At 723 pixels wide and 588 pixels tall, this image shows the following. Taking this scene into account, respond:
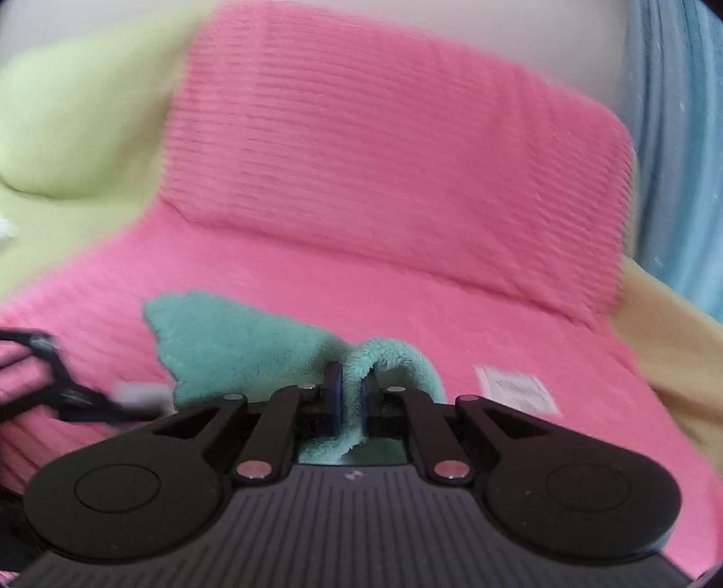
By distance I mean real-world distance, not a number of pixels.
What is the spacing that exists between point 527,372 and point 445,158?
327mm

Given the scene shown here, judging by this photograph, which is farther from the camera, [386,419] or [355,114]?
[355,114]

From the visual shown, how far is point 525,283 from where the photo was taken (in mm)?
506

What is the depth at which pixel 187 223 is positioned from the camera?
1.651ft

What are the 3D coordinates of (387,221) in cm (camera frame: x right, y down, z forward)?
(3.9, -11.8, 49.2)

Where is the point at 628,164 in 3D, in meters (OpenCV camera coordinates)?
(0.532, -0.270, 0.473)

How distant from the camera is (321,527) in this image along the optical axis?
0.044 meters

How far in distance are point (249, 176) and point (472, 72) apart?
40.6cm

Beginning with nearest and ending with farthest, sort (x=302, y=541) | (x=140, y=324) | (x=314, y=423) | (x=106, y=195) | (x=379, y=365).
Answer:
(x=302, y=541)
(x=314, y=423)
(x=379, y=365)
(x=140, y=324)
(x=106, y=195)

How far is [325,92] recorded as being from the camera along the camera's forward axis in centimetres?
44.5

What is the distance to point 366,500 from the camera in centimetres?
5.1

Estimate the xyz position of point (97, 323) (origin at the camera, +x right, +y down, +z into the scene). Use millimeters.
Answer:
(-261, 22, 262)

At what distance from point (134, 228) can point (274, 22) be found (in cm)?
43.3

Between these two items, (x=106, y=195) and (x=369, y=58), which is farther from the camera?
(x=106, y=195)

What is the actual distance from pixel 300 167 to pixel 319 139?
0.051 m

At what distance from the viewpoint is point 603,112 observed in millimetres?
468

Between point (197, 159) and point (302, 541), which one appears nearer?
point (302, 541)

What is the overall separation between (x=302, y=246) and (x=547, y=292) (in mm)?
408

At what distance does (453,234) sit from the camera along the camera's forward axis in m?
0.494

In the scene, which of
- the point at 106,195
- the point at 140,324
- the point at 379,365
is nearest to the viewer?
the point at 379,365

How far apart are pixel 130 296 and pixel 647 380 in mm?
730

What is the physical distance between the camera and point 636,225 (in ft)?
1.738

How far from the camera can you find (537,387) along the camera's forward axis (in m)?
0.325
